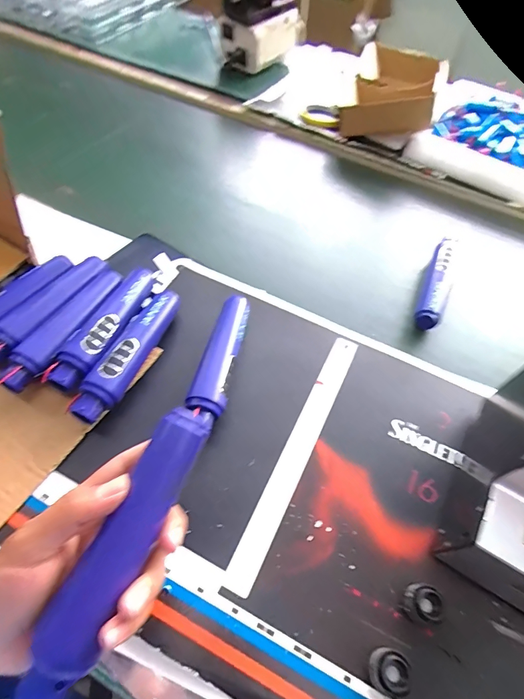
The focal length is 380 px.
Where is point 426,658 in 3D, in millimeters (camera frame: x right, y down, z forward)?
(131, 247, 299)

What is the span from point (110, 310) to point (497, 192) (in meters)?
0.666

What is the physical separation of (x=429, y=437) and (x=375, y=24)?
1.956 metres

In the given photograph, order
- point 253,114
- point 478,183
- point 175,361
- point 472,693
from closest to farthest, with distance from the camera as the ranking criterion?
point 472,693, point 175,361, point 478,183, point 253,114

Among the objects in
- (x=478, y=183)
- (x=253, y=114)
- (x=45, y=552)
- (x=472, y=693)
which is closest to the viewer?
(x=45, y=552)

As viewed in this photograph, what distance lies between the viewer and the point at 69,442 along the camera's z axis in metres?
0.364

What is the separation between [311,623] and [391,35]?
7.160 ft

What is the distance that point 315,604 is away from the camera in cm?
31.4

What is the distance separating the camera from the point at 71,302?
431 millimetres

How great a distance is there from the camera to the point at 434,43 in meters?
1.783

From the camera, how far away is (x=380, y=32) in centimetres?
169.7

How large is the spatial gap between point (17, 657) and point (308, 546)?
221mm

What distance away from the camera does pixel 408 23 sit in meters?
1.765

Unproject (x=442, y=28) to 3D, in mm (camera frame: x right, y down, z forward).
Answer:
(809, -1434, 1762)

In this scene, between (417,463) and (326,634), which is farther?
(417,463)

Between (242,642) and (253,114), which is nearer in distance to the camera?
(242,642)

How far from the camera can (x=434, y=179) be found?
2.250 ft

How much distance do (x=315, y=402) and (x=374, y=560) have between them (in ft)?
0.525

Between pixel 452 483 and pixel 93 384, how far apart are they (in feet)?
1.204

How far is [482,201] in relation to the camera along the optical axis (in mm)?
673

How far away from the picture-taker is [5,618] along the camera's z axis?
20.9 centimetres

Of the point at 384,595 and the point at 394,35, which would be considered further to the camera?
the point at 394,35

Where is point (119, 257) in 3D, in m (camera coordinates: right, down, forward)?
(-0.198, -0.127, 0.534)
